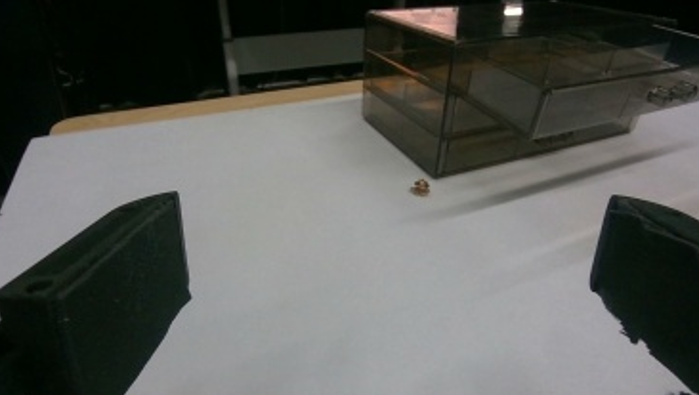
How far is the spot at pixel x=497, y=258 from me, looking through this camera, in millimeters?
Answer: 254 millimeters or so.
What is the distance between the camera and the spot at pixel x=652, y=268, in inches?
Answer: 2.9 inches or so.
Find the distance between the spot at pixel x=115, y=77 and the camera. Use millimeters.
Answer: The spot at pixel x=115, y=77 sits about 1720 millimeters away.
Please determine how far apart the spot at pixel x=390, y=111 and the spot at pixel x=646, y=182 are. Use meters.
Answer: Straight line: 0.216 meters.
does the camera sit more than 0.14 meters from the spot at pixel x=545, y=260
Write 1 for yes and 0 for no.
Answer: 1
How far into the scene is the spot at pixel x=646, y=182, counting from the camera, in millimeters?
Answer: Depth: 331 millimeters.
